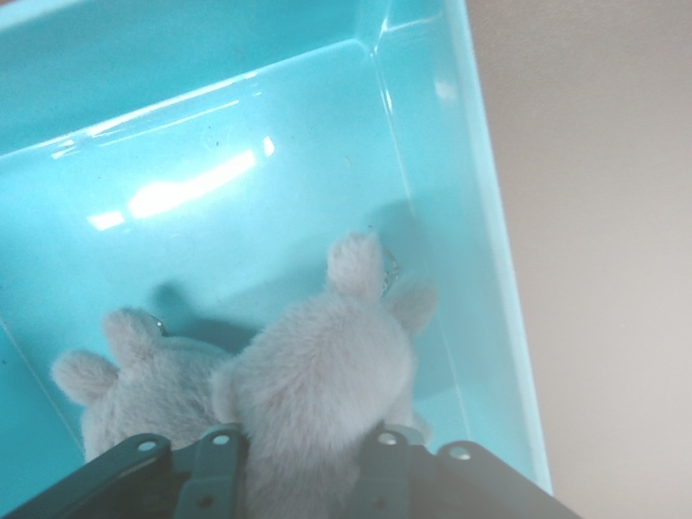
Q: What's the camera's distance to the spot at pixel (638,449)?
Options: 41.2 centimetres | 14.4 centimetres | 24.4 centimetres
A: 24.4 centimetres
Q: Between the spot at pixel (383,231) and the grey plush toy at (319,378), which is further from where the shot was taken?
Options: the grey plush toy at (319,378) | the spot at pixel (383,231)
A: the spot at pixel (383,231)
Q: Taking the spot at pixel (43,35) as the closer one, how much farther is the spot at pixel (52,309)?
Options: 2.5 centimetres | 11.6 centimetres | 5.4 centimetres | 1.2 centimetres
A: 11.6 centimetres
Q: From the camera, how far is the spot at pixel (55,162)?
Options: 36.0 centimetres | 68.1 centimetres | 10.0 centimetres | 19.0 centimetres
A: 19.0 centimetres
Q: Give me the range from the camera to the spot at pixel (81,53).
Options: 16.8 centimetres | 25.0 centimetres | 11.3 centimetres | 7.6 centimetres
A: 11.3 centimetres
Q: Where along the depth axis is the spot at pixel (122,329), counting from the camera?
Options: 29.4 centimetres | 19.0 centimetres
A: 19.0 centimetres
